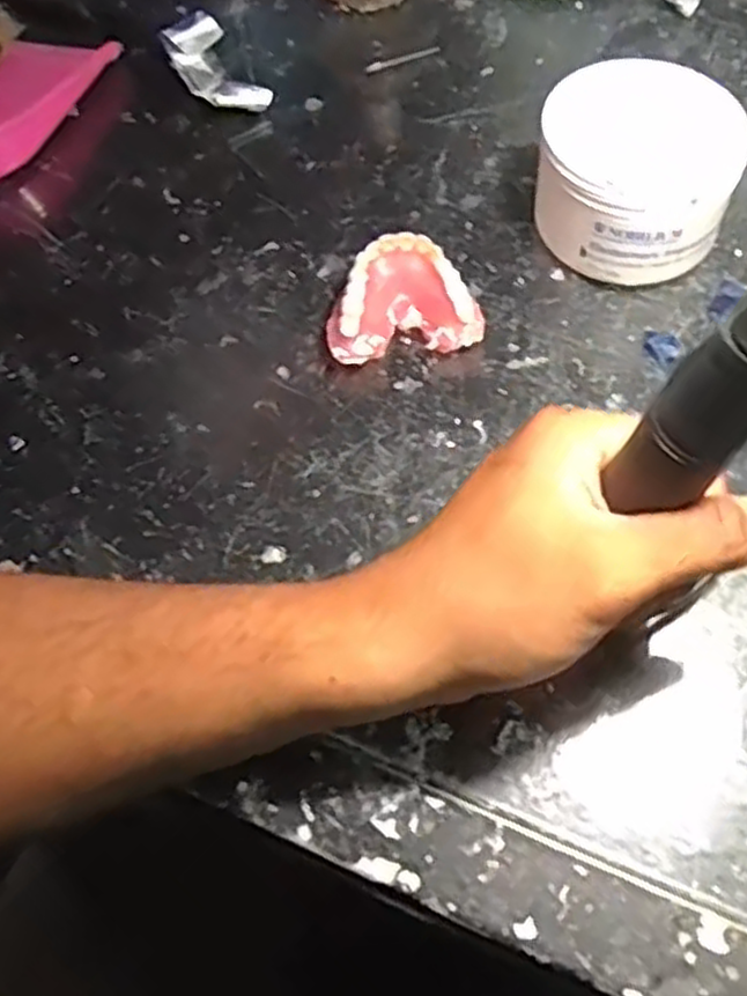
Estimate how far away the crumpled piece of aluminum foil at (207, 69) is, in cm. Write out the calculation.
Endpoints: (183, 17), (259, 114)
True size: about 6.9 cm
Size in pixels = sqrt((259 - 183)^2 + (114 - 17)^2) = 123 px
Focal length: about 850 px
Distance = focal length * true size / size in pixels = 850 * 6.9 / 123 = 47.7 cm
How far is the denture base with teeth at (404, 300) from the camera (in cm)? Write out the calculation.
Endpoints: (325, 324), (485, 323)
True size: about 7.2 cm
Size in pixels = sqrt((485 - 325)^2 + (324 - 323)^2) = 160 px
Distance = focal length * true size / size in pixels = 850 * 7.2 / 160 = 38.2 cm
